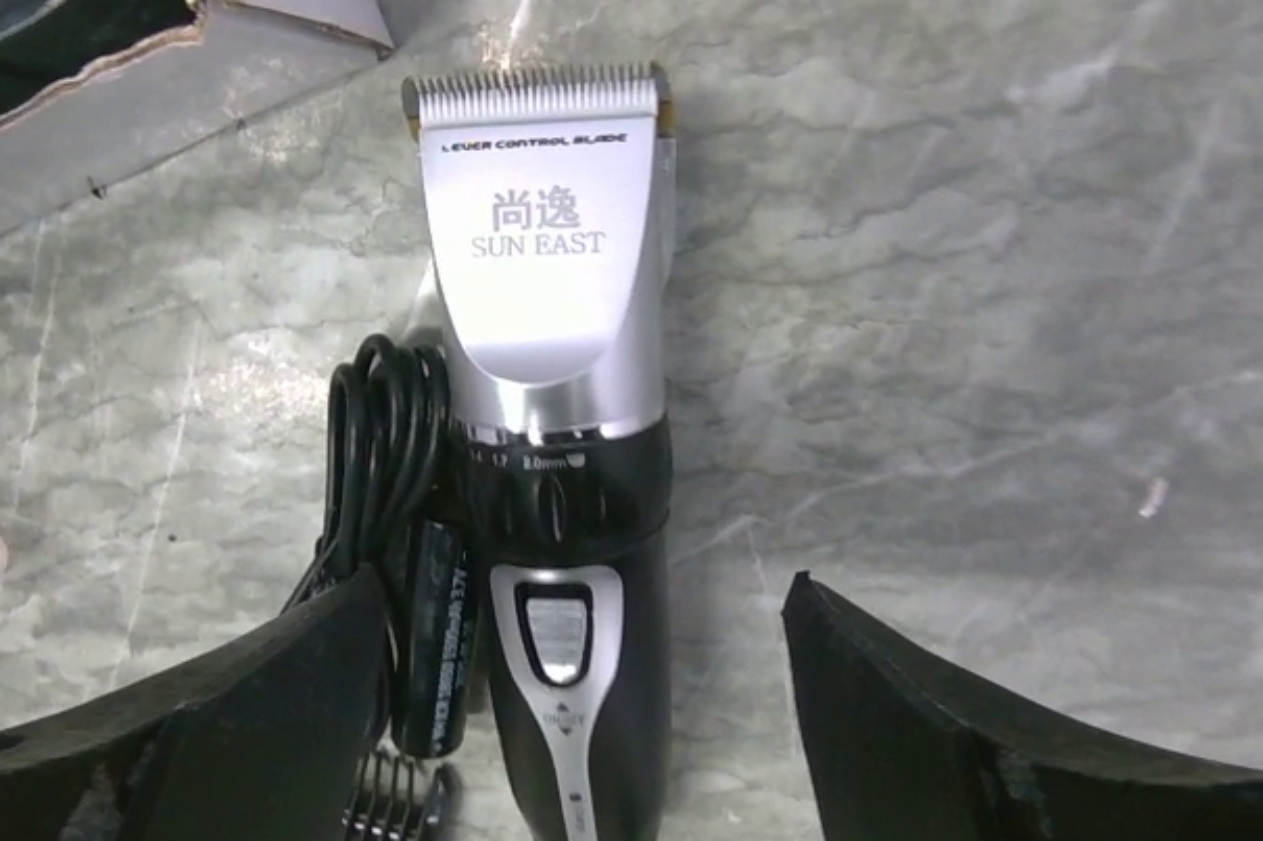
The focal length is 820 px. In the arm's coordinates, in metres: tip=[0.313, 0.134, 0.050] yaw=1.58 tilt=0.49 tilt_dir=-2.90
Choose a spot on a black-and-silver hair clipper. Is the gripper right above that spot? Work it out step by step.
Black-and-silver hair clipper: pixel (554, 501)
Where the gripper would land: (581, 598)
Gap right in the image ≈ -0.005 m
Gap up in the image ≈ 0.019 m
Image right, in the arm's axes = (cos(yaw), sin(yaw)) = (cos(1.58), sin(1.58)) = (-0.009, 1.000)
Image up, in the arm's axes = (-sin(yaw), cos(yaw)) = (-1.000, -0.009)
Move = gap right × image right + gap up × image up = -0.005 × (-0.009, 1.000) + 0.019 × (-1.000, -0.009) = (-0.019, -0.005) m
New position = tip + move = (0.313, 0.134) + (-0.019, -0.005) = (0.294, 0.129) m
Distance to move = √((-0.019)² + (-0.005)²) = 0.01965 m
Lined up (within 0.02 m)? 0.01965 < 0.02, so yes
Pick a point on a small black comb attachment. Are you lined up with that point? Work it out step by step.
Small black comb attachment: pixel (391, 819)
Where the gripper would land: (581, 598)
Gap right in the image ≈ -0.060 m
Gap up in the image ≈ -0.090 m
Image right, in the arm's axes = (cos(yaw), sin(yaw)) = (cos(1.58), sin(1.58)) = (-0.009, 1.000)
Image up, in the arm's axes = (-sin(yaw), cos(yaw)) = (-1.000, -0.009)
Move = gap right × image right + gap up × image up = -0.060 × (-0.009, 1.000) + (-0.090) × (-1.000, -0.009) = (0.091, -0.059) m
New position = tip + move = (0.313, 0.134) + (0.091, -0.059) = (0.404, 0.075) m
Distance to move = √(0.091² + (-0.059)²) = 0.108 m
Lined up (within 0.02 m)? 0.108 ≥ 0.02, so no
